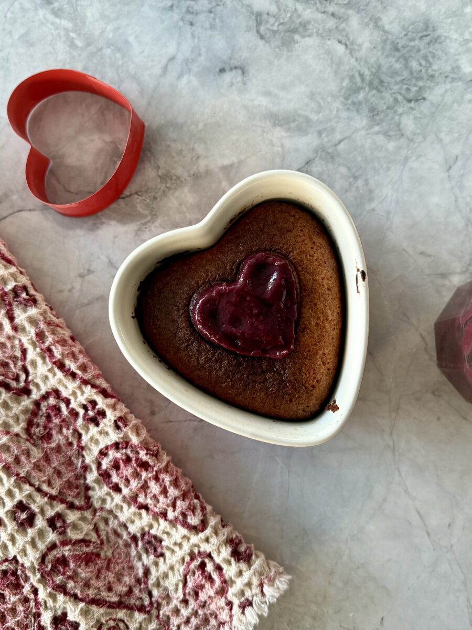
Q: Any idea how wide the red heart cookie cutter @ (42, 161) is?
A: 62mm
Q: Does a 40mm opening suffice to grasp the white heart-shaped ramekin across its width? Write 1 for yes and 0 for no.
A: 0
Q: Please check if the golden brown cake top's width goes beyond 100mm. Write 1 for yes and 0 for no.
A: 0
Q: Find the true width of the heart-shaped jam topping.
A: 40mm
